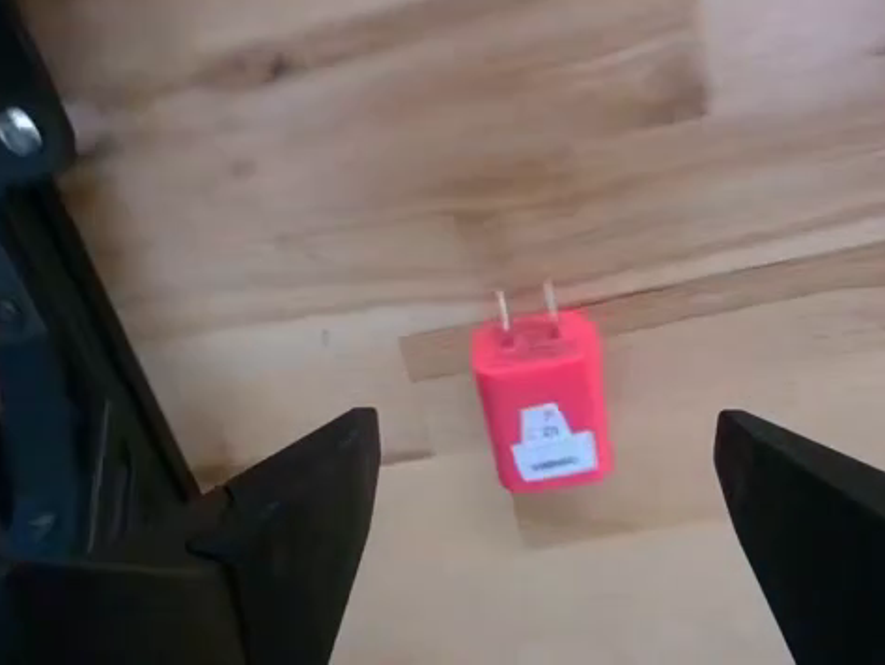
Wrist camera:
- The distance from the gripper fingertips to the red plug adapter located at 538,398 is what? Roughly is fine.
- 4 cm
